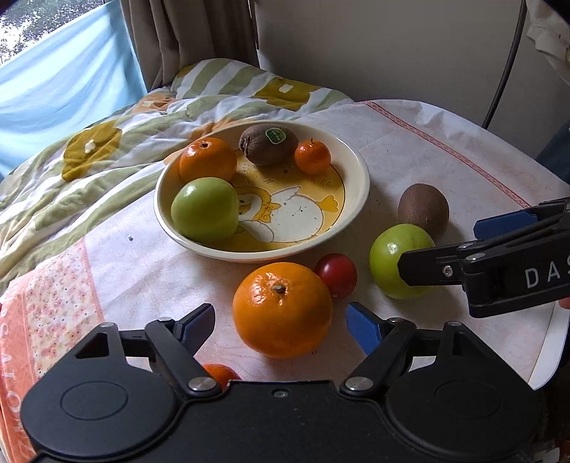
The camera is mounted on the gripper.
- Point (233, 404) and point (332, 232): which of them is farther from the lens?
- Point (332, 232).
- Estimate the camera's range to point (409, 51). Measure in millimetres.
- Approx. 613 mm.
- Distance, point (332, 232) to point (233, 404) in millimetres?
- Approx. 145 mm.
